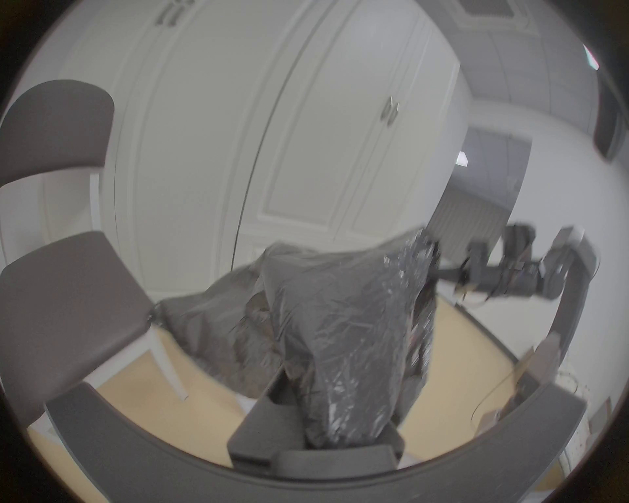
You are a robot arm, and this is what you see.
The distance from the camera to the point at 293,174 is 51.1 centimetres.
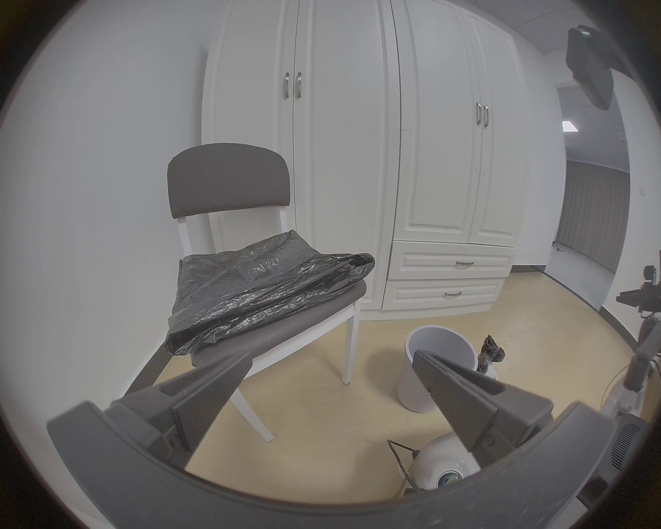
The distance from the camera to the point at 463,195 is 63.2 centimetres.
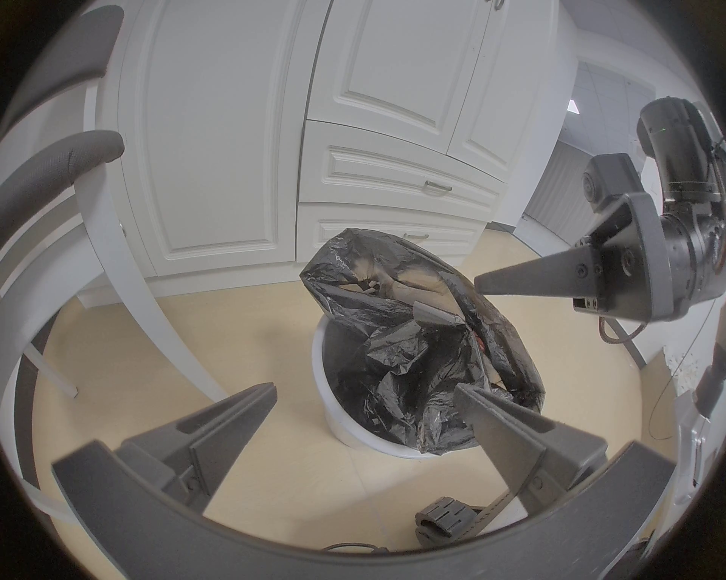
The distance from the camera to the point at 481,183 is 57.6 centimetres.
